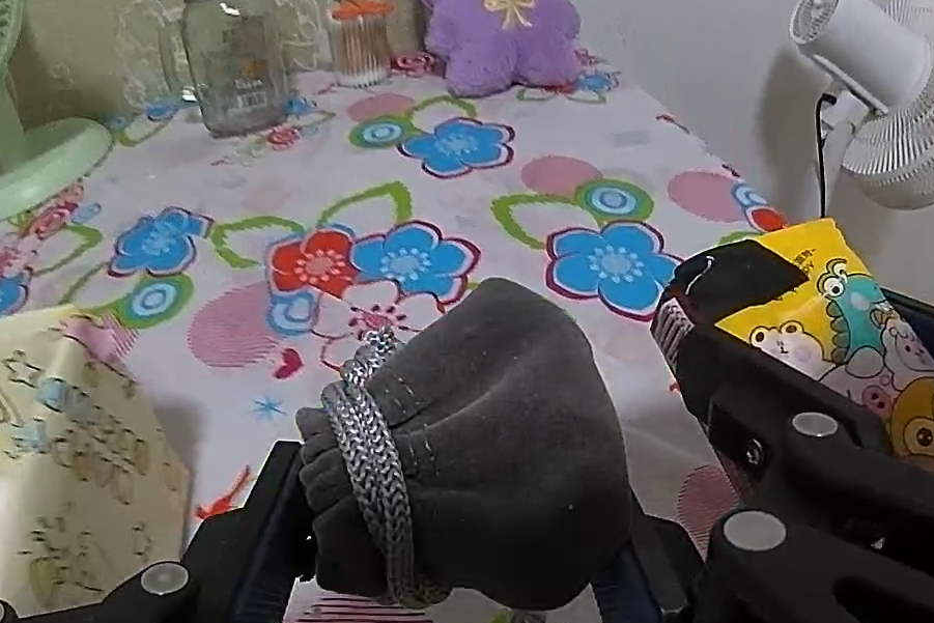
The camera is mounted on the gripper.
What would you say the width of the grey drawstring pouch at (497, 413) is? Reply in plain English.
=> The grey drawstring pouch at (497, 413) is roughly 5.1 centimetres across.
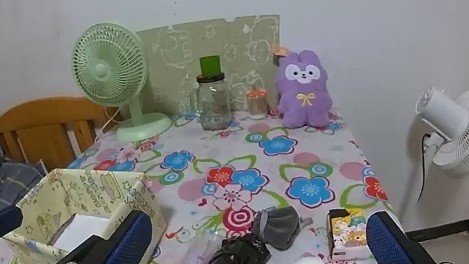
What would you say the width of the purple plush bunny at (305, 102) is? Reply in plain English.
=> The purple plush bunny at (305, 102) is roughly 12.2 centimetres across.
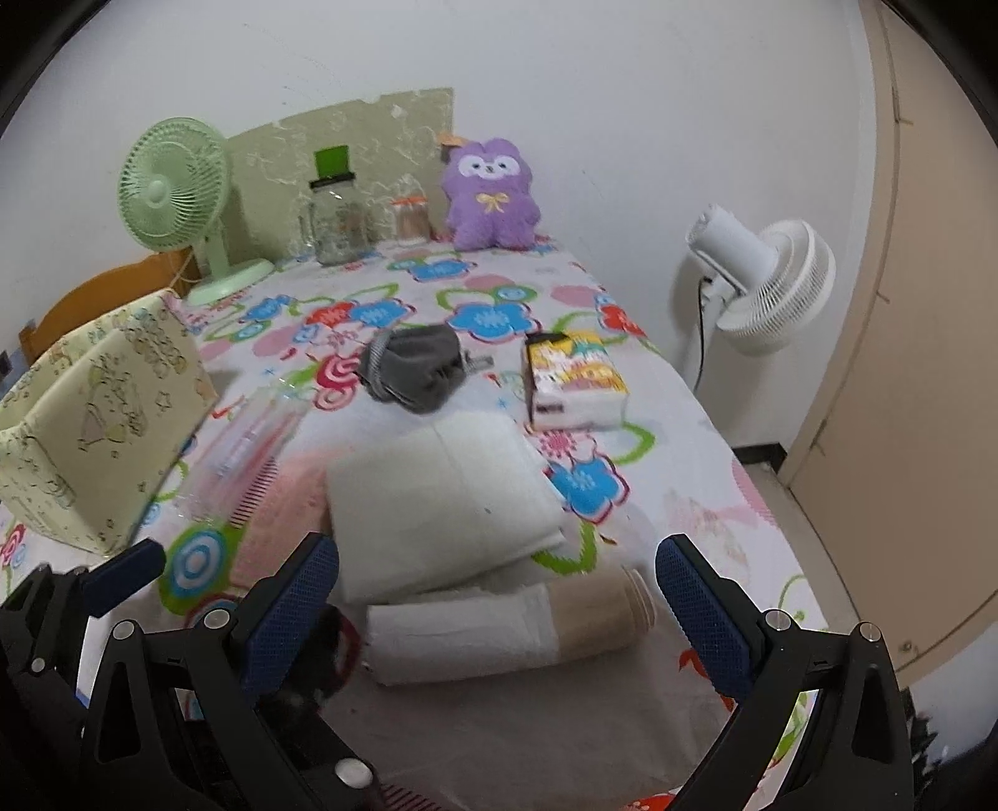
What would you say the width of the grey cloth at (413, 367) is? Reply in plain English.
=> The grey cloth at (413, 367) is roughly 6.4 centimetres across.
